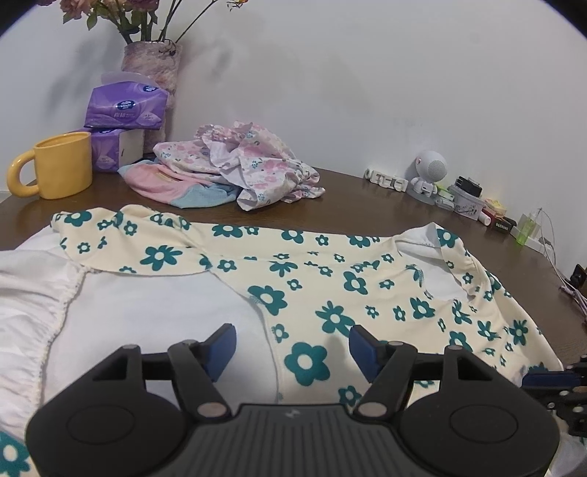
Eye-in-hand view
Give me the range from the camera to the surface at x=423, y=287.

26.0 cm

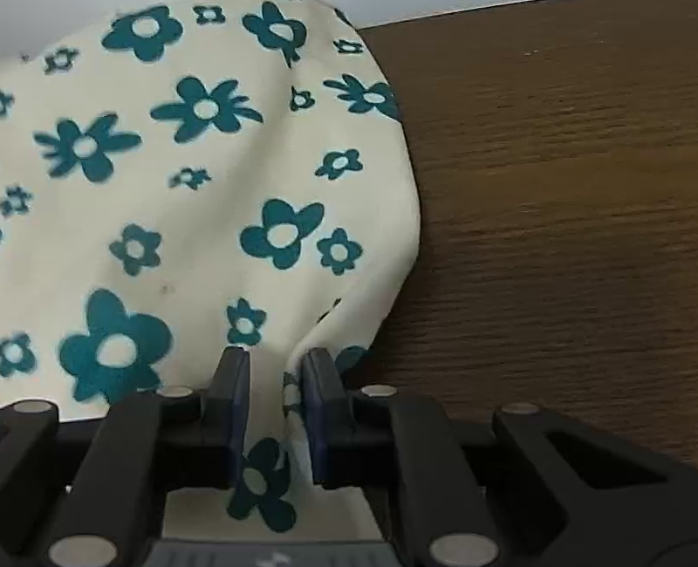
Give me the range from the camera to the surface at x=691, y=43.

23.5 cm

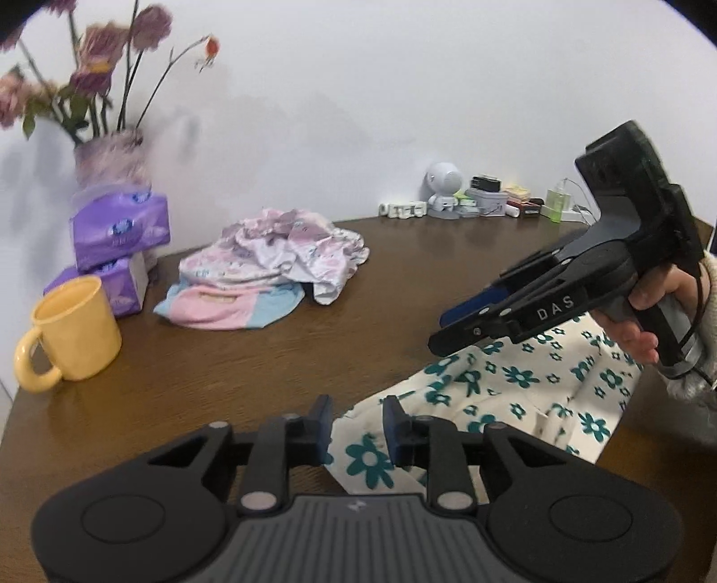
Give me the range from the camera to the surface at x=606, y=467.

19.3 cm

